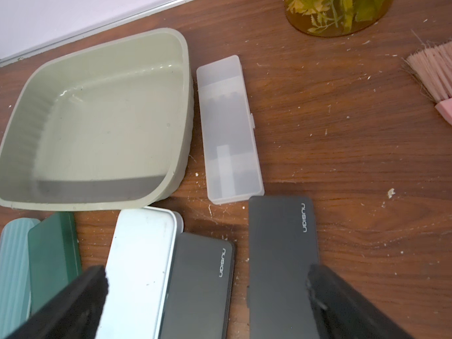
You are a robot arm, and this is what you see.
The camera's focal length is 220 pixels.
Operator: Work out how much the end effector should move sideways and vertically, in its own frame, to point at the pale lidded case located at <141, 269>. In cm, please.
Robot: left by 6.5 cm and down by 15.1 cm
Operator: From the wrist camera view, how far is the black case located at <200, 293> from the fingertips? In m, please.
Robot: 0.174 m
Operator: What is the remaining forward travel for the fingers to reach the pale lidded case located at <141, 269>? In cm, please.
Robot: 11.9 cm
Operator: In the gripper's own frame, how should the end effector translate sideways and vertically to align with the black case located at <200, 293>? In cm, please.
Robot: right by 0.5 cm and down by 14.9 cm
